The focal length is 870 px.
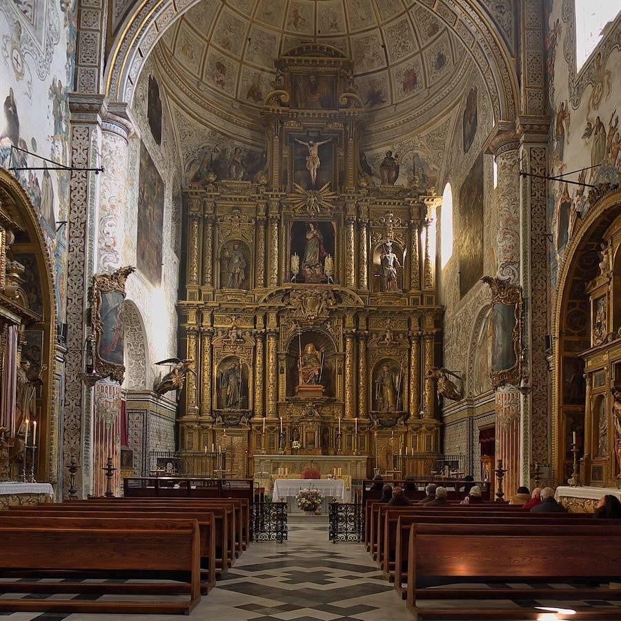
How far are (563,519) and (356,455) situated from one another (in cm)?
1907

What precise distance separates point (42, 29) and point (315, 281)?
16228 mm

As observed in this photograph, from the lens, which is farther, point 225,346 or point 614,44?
point 225,346

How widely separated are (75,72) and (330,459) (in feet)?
47.2

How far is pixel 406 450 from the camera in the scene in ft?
97.5

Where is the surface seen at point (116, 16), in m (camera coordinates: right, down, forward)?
(-4.42, -6.73, 19.88)

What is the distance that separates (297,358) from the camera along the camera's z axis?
30.9 m

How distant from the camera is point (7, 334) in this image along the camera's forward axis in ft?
46.5

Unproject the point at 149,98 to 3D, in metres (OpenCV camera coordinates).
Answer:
(-4.92, -6.48, 26.58)

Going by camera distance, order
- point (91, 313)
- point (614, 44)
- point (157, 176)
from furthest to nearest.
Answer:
point (157, 176), point (91, 313), point (614, 44)

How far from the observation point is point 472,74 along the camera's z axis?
2697 centimetres

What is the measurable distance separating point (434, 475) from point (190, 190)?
43.1ft

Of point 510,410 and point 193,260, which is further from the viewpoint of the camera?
point 193,260

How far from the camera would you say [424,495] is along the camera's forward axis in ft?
59.5

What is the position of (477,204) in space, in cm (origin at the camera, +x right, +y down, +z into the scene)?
(494, -313, 2567)

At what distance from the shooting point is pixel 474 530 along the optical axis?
28.2ft

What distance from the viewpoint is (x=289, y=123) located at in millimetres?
31734

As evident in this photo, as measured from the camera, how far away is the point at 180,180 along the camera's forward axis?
31.5 meters

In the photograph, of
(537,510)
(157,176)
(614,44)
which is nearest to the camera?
(537,510)

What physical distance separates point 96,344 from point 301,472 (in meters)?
11.1

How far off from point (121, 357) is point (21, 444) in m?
4.68

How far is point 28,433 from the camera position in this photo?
15.5m

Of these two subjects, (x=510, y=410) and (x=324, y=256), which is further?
(x=324, y=256)
